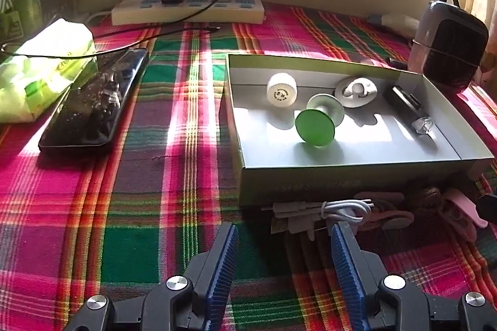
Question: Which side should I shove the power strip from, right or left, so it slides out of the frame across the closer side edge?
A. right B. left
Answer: A.

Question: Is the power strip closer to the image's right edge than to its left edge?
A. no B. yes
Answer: A.

